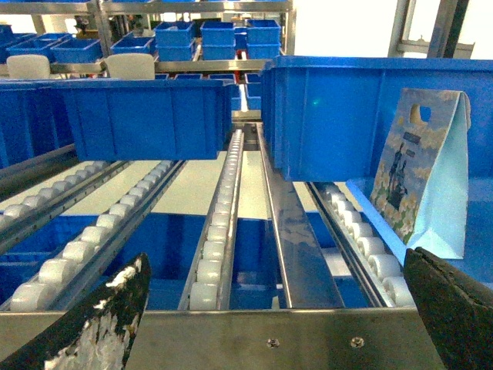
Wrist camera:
How far must I translate sideways so my jaws align with the flower gift bag at [420, 186] in cm?
Answer: right by 14.3
the depth at the flower gift bag at [420, 186] in cm? Digits only.
Answer: 27.9
